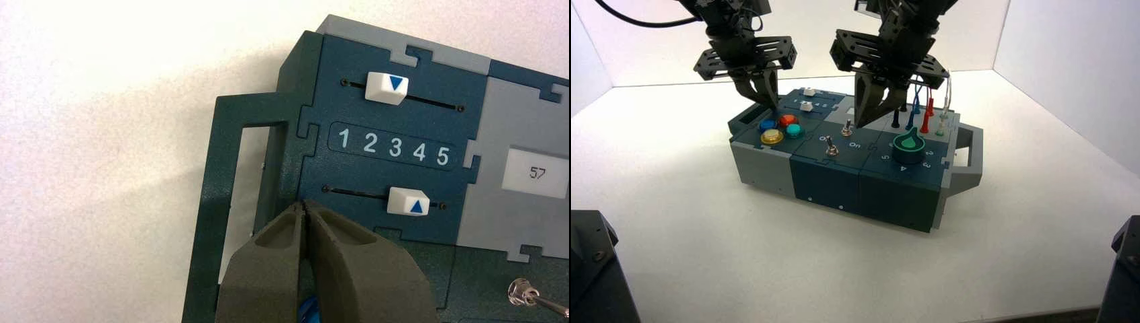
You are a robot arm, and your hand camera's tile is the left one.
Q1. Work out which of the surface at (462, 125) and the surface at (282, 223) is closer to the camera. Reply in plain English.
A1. I'd say the surface at (282, 223).

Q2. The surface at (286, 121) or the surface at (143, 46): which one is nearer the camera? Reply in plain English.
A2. The surface at (286, 121) is closer to the camera.

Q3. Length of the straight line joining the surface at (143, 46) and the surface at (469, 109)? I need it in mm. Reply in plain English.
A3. My estimate is 215 millimetres.

